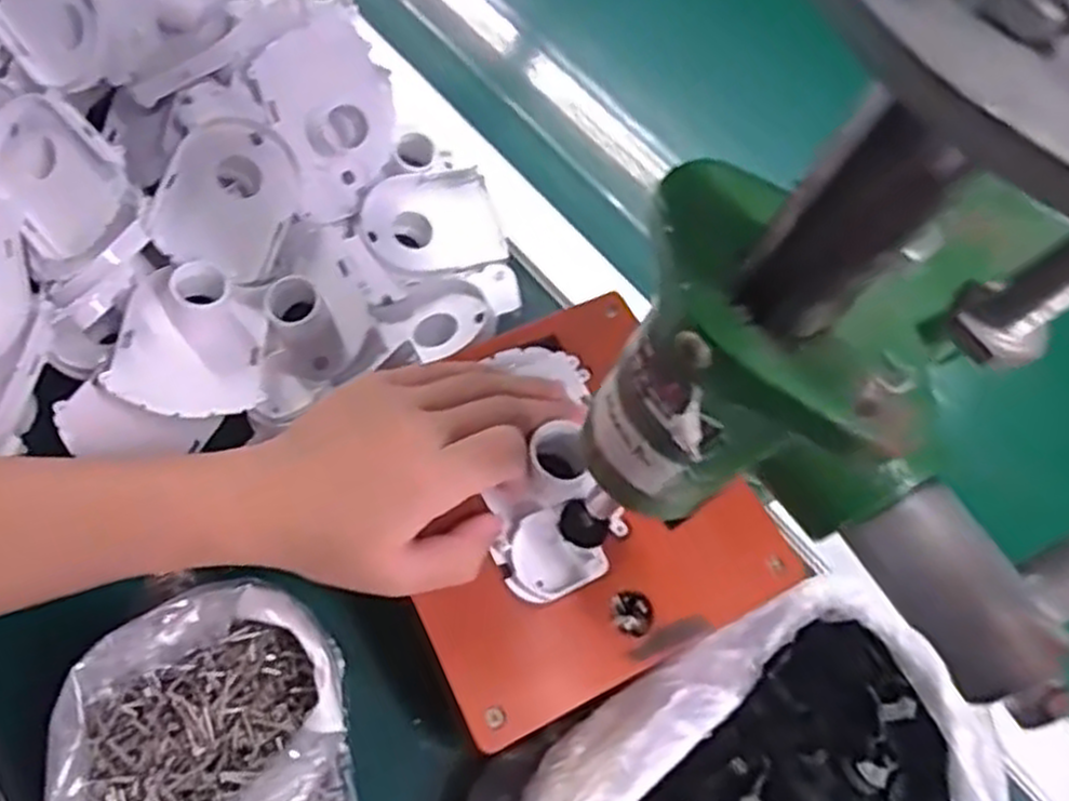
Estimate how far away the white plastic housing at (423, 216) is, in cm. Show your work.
Edges: (356, 225), (501, 226)
Real span ≈ 8.4 cm
Span in the image = √((501 − 356)² + (226 − 225)²) = 145 px
Focal length ≈ 830 px
Distance from the camera = focal length × real span / span in the image = 830 × 8.4 / 145 = 48.1 cm
